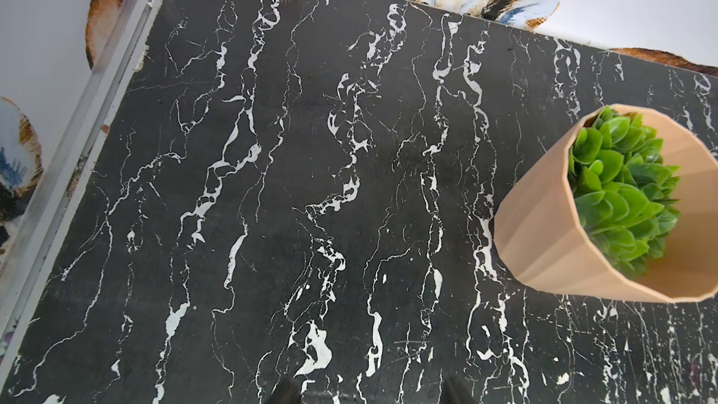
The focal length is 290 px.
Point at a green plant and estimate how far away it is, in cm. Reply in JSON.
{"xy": [621, 180], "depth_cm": 18.9}
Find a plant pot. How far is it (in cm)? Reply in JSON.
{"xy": [550, 255], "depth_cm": 21.4}
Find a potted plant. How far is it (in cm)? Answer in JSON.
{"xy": [618, 219], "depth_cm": 18.8}
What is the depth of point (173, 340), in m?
0.242
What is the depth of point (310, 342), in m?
0.255
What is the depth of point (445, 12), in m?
0.374
